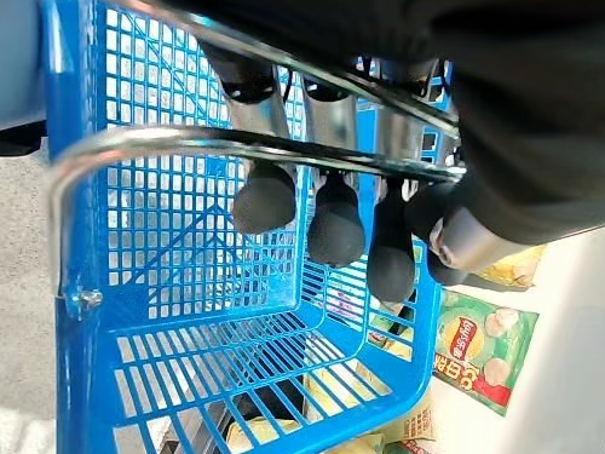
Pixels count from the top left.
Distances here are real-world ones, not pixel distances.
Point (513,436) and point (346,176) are 62.9 cm apart.
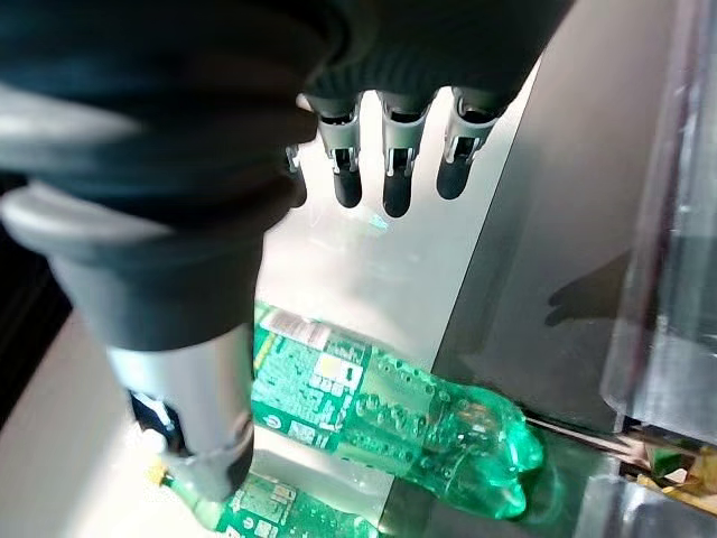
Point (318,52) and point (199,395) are 6.4 cm apart.
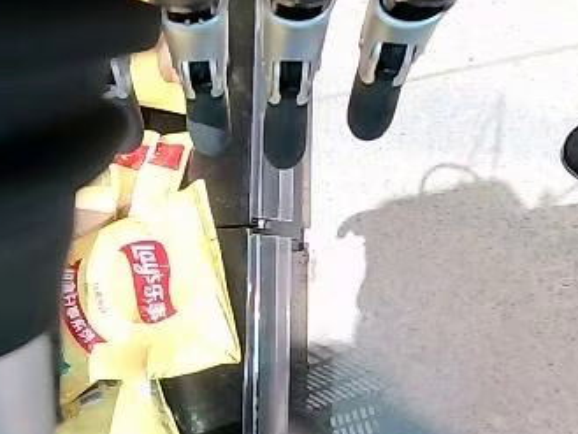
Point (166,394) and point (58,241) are 50.6 cm apart.
